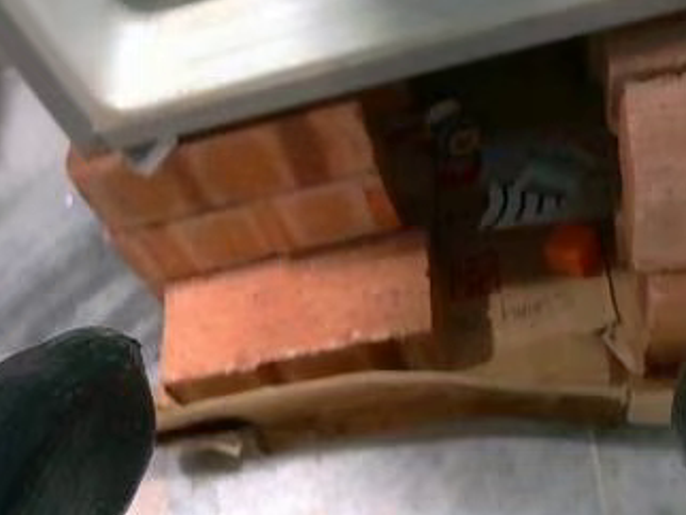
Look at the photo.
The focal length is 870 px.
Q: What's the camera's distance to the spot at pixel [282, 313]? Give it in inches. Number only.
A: 24.9
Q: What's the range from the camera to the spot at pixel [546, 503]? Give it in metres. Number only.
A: 0.566
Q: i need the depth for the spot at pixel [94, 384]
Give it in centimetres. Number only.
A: 8.5
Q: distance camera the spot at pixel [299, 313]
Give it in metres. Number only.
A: 0.628
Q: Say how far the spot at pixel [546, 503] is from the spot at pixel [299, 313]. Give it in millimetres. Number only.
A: 217
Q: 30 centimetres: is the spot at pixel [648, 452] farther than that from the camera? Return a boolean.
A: True
